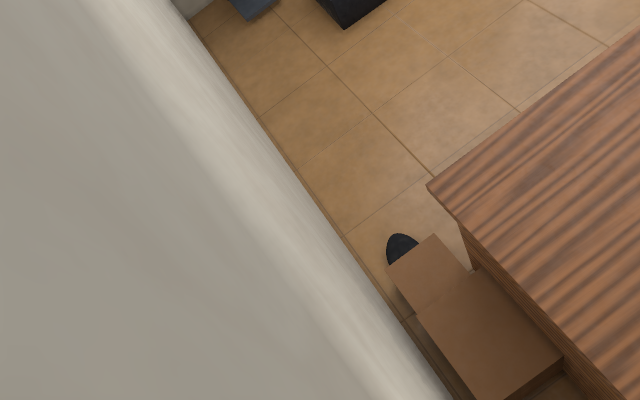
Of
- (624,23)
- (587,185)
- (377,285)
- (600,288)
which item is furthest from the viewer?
(624,23)

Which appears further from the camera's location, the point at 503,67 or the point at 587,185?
the point at 503,67

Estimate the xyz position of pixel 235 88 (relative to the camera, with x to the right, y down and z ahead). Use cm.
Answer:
(-64.2, -84.8, 376.2)

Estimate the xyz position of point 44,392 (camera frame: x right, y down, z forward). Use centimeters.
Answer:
(-8.9, 6.2, 16.0)

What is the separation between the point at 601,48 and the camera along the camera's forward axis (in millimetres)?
2750

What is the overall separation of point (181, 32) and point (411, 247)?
1561 millimetres

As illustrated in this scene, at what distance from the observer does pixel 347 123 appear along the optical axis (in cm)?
318.7

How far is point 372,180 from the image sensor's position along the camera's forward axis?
2912 millimetres

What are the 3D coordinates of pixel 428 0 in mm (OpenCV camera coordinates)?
(751, -1382, 3428)

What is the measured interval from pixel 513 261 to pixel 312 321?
1.107 metres

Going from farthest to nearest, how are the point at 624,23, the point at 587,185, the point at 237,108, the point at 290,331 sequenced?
the point at 624,23 → the point at 237,108 → the point at 587,185 → the point at 290,331

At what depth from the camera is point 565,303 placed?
4.664 ft

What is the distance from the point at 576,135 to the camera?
1.644 meters

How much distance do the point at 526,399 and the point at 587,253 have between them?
0.949 metres

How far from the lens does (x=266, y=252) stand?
2.094 feet

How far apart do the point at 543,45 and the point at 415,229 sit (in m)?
1.351

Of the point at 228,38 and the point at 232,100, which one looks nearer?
the point at 232,100

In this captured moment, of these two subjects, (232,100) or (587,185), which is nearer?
(587,185)

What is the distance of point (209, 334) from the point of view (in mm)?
306

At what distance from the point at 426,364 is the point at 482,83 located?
1.699 m

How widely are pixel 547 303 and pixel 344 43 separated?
258.5 cm

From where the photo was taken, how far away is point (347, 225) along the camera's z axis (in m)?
2.834

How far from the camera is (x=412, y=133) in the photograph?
2961 mm
